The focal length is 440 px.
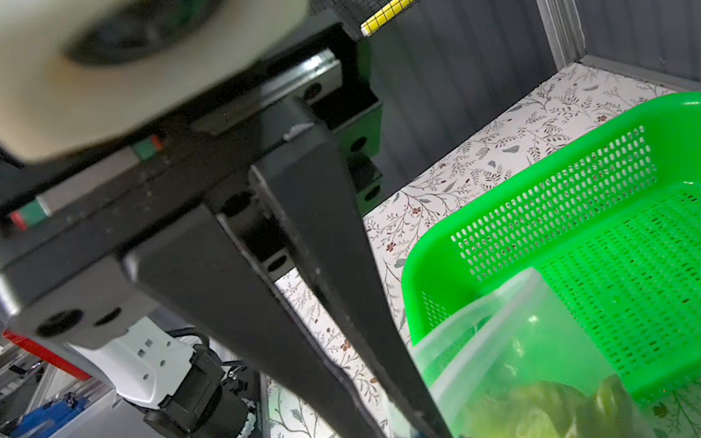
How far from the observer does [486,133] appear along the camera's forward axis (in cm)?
75.4

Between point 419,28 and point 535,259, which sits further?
point 419,28

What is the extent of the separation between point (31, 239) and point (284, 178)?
4.8 cm

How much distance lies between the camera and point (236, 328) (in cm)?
9.6

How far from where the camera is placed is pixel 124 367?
1.546ft

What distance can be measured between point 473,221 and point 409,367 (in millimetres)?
404

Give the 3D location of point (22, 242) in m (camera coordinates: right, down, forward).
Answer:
(-0.060, 0.004, 0.097)

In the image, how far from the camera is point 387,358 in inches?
3.98

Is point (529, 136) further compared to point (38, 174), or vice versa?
point (529, 136)

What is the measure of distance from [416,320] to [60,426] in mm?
783

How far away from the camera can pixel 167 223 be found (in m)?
0.100

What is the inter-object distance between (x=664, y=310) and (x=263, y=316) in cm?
41.6

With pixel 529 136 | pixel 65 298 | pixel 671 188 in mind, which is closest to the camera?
pixel 65 298

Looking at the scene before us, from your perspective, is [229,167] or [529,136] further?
[529,136]

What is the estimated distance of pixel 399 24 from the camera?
0.724 metres

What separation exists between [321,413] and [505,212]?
1.397 feet

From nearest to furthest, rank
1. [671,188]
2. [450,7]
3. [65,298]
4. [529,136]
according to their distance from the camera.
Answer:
[65,298] < [671,188] < [529,136] < [450,7]

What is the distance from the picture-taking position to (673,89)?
0.559 m

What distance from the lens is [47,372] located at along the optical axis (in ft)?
3.656

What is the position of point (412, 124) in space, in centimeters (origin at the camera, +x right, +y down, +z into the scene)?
(12.0, -16.4, 80.5)

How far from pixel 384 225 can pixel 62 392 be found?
0.728 metres

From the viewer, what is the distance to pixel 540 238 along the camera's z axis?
48.8 centimetres

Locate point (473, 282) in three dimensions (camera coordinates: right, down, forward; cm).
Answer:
(15.2, 7.3, 51.2)
